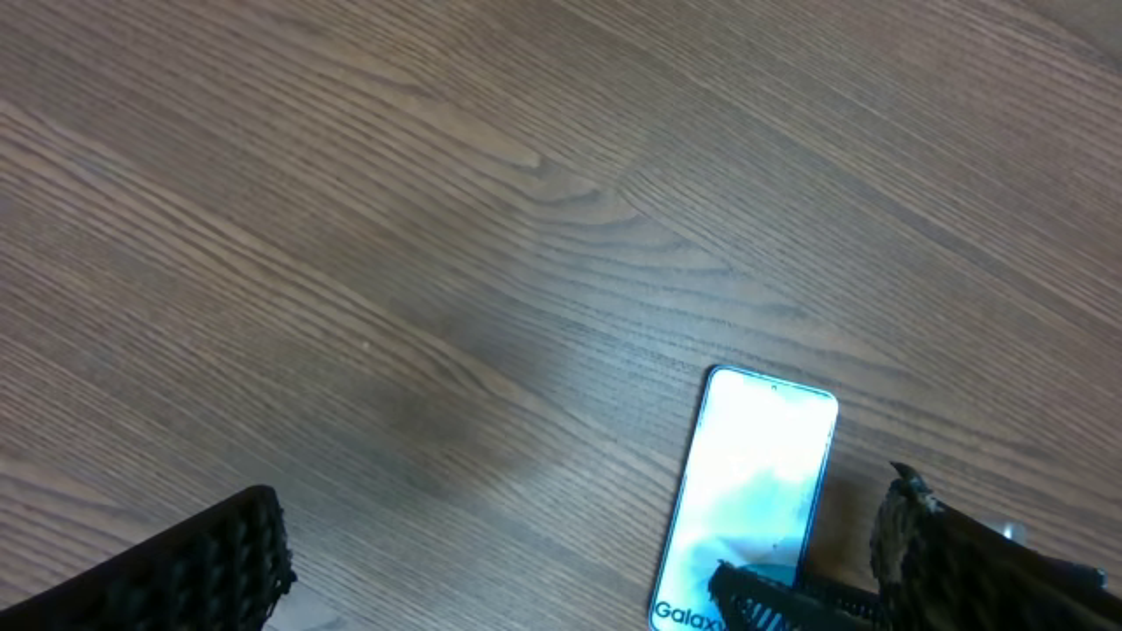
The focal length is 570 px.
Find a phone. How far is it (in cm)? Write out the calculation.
Position in the image: (754, 474)
Endpoints: (679, 494), (810, 527)
Size in the image = sqrt((810 - 679)**2 + (527 - 494)**2) = 135 px
True size ~ 8.3 cm
Depth = focal length * true size / size in the image = 570 * 8.3 / 135 = 35.0 cm
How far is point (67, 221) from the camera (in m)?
0.311
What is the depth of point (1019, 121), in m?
0.370
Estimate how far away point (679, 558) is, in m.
0.331
